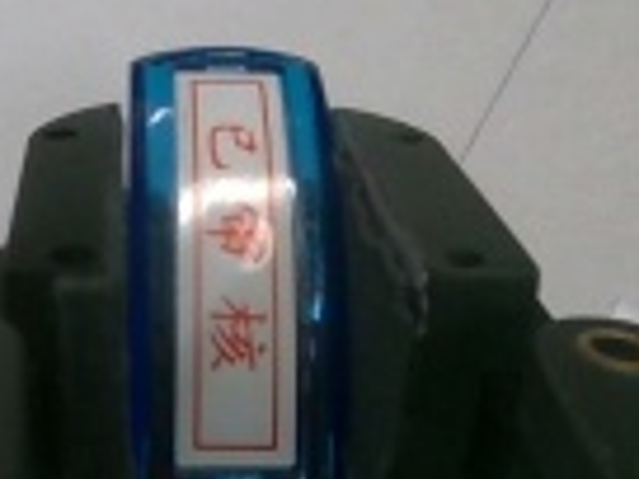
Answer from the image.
[request] In this picture, how far from the camera is the spot at (143, 321) (mm)? A rough figure will do.
[reply] That's 100 mm.
[request] Is the blue stamp at (227, 316) out past 50 mm from the camera? Answer yes or no.
[reply] yes
[request] How far is the blue stamp at (227, 316) from the spot at (143, 321) (mm)? A rough figure will do.
[reply] 8 mm or so.
[request] Does the spot at (589, 180) appear closer to the camera than the spot at (148, 96) in this picture? Answer yes or no.
[reply] no
